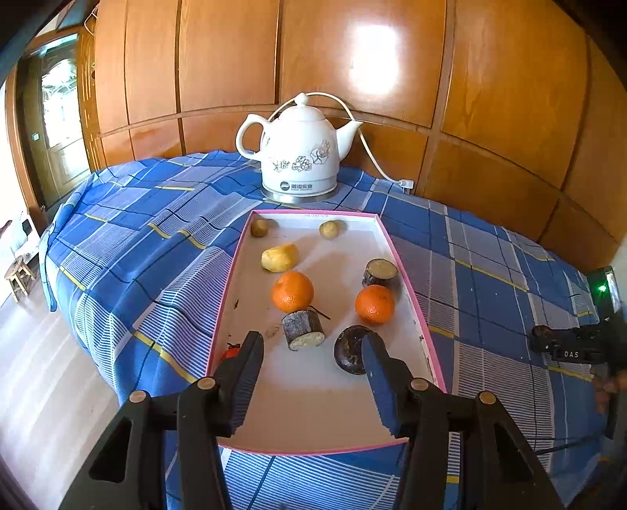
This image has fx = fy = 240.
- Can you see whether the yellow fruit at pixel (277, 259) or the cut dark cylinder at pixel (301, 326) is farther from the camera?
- the yellow fruit
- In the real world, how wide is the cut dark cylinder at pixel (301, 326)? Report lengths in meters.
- 0.033 m
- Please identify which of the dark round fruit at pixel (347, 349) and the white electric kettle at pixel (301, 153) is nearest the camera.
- the dark round fruit
